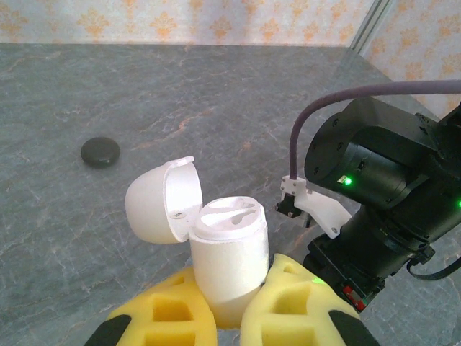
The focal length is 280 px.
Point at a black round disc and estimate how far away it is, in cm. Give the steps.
Pixel: (99, 151)
Edge pixels: (81, 152), (119, 152)
Span in pixels = 119 - 81 = 38 px
Actual span ~ 4.9 cm
Distance from the camera = focal length * actual span / span in pixels = 280 * 4.9 / 38 = 36.1 cm
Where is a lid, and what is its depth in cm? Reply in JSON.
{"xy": [173, 189], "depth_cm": 9.3}
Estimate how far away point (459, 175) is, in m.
0.174
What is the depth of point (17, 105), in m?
0.423
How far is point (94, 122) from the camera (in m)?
0.434
